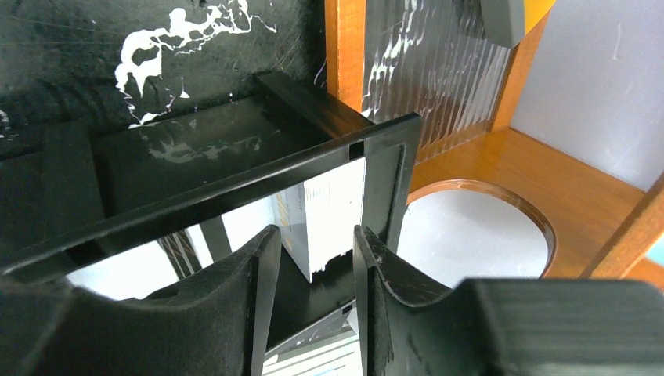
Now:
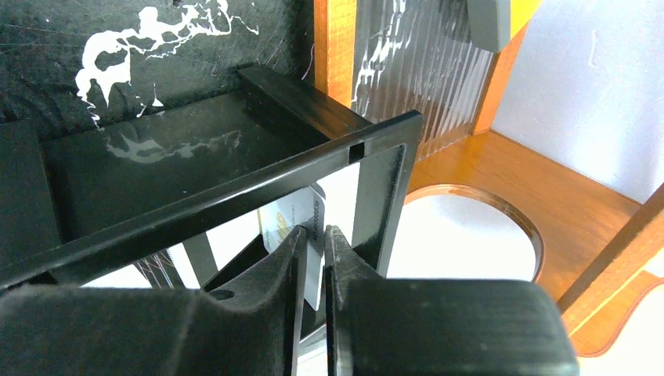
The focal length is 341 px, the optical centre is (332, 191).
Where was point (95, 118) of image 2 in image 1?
[131, 108]
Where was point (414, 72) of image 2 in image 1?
[428, 68]
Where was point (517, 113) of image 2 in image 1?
[538, 109]
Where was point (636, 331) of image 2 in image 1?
hidden
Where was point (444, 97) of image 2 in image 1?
[459, 93]
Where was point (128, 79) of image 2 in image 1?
[159, 73]
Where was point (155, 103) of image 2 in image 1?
[182, 94]
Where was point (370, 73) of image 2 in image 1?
[383, 69]
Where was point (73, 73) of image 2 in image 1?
[114, 67]
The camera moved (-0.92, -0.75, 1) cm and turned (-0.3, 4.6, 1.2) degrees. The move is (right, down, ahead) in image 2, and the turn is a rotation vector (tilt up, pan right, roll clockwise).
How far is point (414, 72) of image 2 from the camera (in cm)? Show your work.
Same point in image 1: (428, 68)
Lens distortion: small
With the camera's turn undone = (428, 68) rotated by (0.3, -4.6, -1.2) degrees = (397, 67)
Parallax in x = 397 − 414 = -17 px
Pixels from centre = 397 − 332 = 65 px
Depth = (focal length × move right − pixels from centre × move ahead) / parallax = (341 × (-0.92) − 65 × 1) / (-17) = (-313.72 − 65) / (-17) = -378.72 / (-17) = 22.3 cm
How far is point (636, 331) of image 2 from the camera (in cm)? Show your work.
Same point in image 1: hidden, so can't triangulate
Depth ≈ 17.9 cm
